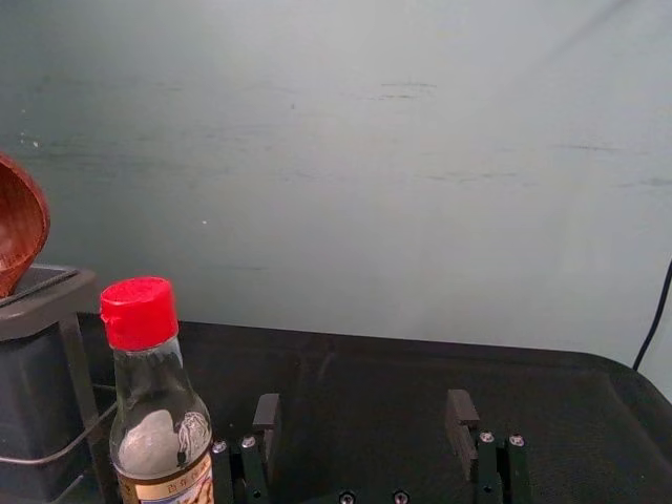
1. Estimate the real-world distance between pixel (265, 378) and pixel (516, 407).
23.8 centimeters.
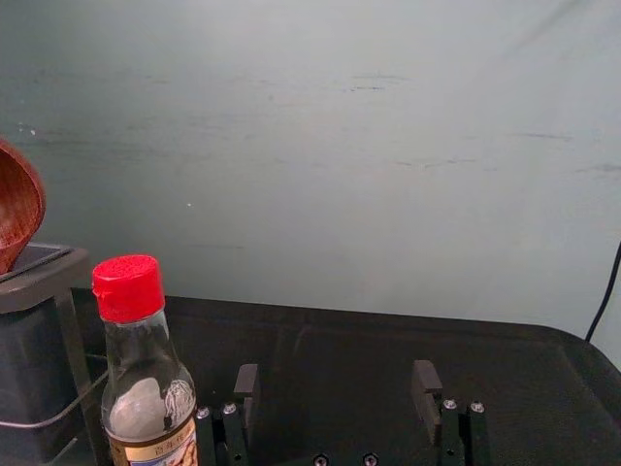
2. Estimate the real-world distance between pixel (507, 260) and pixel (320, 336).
49.4 centimeters.
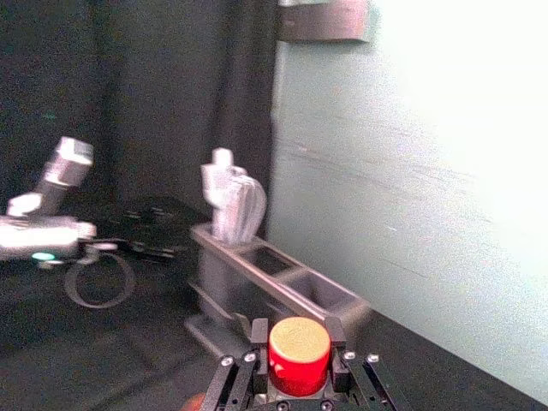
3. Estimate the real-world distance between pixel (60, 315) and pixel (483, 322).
83.6 centimeters.
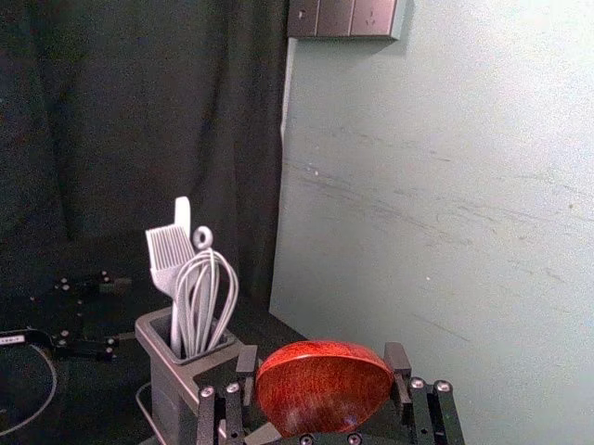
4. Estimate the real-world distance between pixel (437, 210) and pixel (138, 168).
63.7 centimeters.
